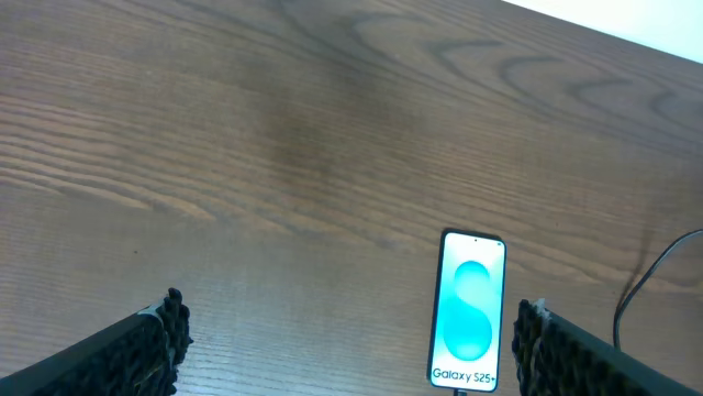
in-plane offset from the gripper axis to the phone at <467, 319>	Right by 0.119 m and down by 0.208 m
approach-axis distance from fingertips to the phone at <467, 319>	0.211 m
